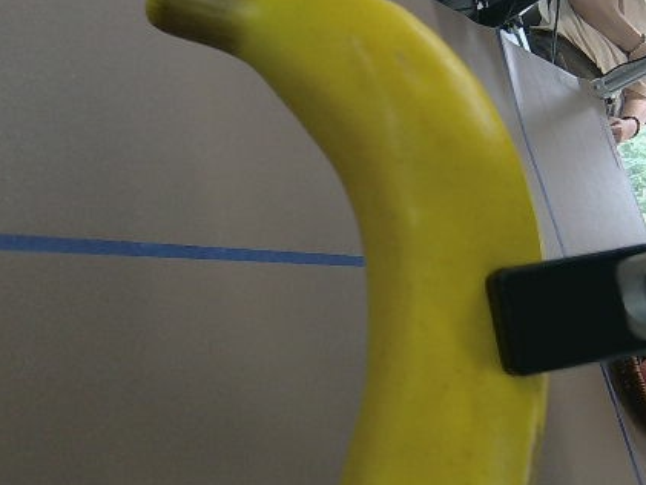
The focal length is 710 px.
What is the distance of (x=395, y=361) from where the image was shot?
0.140m

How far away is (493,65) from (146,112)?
64.8 centimetres

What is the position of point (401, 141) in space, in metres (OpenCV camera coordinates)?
(0.016, -0.020, 0.142)

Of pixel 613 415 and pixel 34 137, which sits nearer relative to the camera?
pixel 34 137

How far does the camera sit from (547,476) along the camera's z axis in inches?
29.43

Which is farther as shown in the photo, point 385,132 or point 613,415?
point 613,415

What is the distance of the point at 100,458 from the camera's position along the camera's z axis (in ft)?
1.398

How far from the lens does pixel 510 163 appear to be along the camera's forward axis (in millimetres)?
148

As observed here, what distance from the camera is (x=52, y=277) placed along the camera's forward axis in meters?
0.443

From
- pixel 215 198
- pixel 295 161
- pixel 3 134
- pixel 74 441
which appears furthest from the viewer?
pixel 295 161

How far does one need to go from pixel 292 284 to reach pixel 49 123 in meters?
0.217

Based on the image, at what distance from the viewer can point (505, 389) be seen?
13.5cm

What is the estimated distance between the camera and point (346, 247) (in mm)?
646

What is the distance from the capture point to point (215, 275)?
1.741 feet

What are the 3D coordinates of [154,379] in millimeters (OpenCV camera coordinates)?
(-106, 87, 467)

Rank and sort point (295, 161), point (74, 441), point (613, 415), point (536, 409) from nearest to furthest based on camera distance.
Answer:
point (536, 409) < point (74, 441) < point (295, 161) < point (613, 415)

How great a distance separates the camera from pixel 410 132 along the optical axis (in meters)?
0.142

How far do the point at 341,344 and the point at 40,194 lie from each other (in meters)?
0.264

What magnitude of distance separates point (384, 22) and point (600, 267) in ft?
0.221

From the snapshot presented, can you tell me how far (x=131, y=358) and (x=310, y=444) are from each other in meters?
0.155

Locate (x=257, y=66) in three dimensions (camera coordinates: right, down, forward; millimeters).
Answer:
(-15, -40, 161)

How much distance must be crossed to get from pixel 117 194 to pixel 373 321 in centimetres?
38.2

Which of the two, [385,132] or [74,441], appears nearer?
[385,132]
